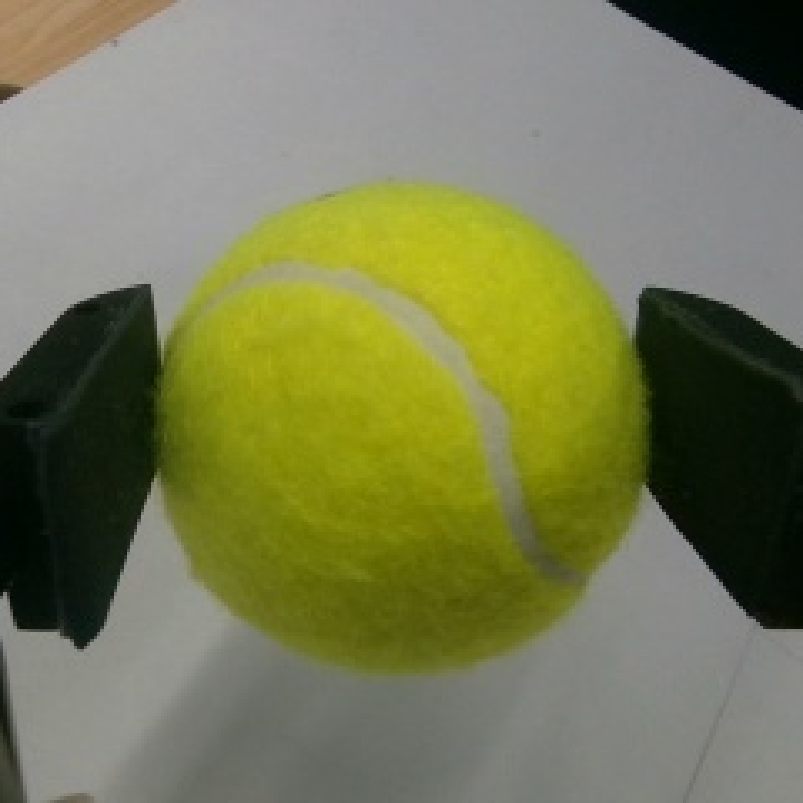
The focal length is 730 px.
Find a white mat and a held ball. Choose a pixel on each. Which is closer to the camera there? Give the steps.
White mat: at (309, 102), depth ≈ 28.6 cm
Held ball: at (399, 423), depth ≈ 7.2 cm
Comparison: 7.2 < 28.6
Answer: held ball
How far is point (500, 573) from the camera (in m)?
0.079
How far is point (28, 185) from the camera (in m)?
0.241
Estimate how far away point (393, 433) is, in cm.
7.2
